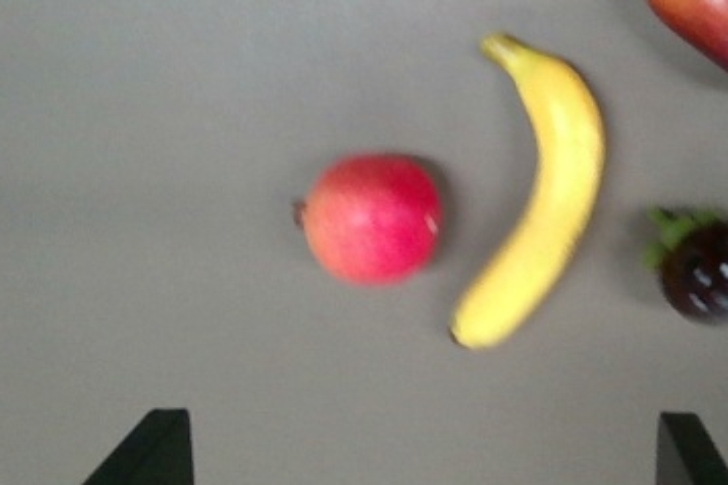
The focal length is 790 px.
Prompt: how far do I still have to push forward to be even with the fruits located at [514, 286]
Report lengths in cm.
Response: 30 cm.

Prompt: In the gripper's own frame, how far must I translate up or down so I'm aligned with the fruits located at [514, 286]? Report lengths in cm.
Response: Down by 4 cm.

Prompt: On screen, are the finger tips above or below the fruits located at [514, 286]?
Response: Below.

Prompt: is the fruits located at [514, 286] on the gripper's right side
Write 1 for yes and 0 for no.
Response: 1

